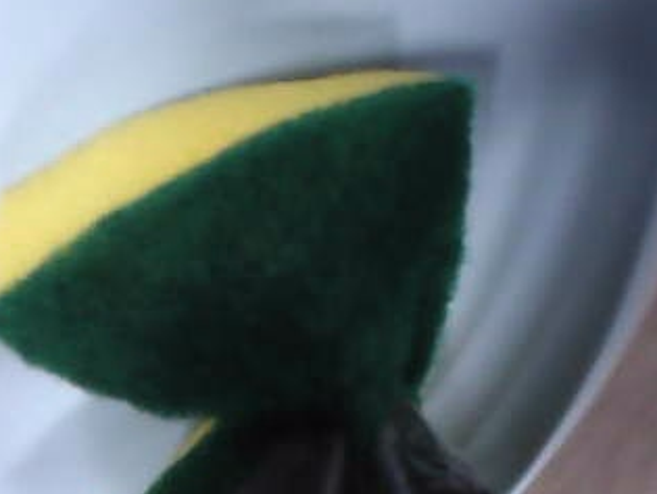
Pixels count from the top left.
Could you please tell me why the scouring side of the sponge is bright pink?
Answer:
The scouring side is actually dark green, not bright pink.
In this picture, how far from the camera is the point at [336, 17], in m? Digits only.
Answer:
0.176
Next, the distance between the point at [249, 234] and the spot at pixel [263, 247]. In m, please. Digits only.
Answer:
0.003
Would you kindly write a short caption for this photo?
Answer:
Close-up of a held scrubbing item
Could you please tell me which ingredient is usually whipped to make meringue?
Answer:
Egg whites, with sugar
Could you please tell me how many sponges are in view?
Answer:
Just one
